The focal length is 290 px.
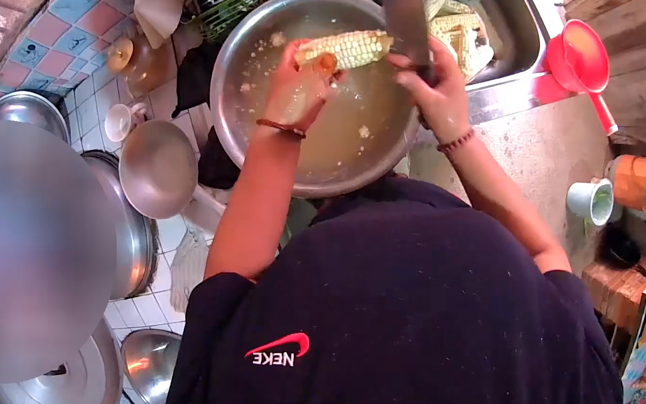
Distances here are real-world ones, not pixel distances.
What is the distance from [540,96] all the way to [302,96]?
0.612m

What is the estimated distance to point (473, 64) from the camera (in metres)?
0.563

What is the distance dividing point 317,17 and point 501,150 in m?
1.224

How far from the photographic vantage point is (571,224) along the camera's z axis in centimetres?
129.5

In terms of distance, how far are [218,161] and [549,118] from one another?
65.22 inches

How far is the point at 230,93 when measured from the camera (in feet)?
1.672

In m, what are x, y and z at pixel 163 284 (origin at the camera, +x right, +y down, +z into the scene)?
(-0.424, 0.224, 0.678)

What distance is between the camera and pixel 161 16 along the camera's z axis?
1.250 ft

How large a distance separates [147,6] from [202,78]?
0.242 m

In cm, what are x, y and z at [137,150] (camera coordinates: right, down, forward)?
(-42.0, -11.4, 56.2)

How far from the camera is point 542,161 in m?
1.262

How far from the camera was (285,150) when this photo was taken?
361mm

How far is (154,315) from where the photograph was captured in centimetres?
70.0

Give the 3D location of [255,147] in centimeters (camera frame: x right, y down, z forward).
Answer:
(-8.3, -6.7, 35.1)

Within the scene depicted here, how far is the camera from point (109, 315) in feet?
2.323

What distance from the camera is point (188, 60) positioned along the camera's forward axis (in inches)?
22.63

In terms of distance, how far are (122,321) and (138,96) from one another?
2.223 ft
